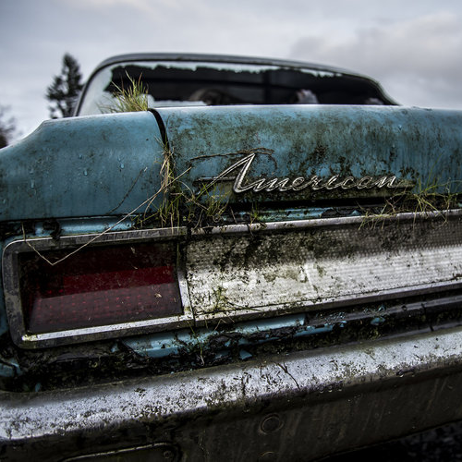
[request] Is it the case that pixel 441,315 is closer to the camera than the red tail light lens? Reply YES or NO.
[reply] NO.
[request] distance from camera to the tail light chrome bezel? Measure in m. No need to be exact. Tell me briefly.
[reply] The camera is 0.61 m from the tail light chrome bezel.
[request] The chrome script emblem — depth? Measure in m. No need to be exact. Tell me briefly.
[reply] Its depth is about 0.70 m.
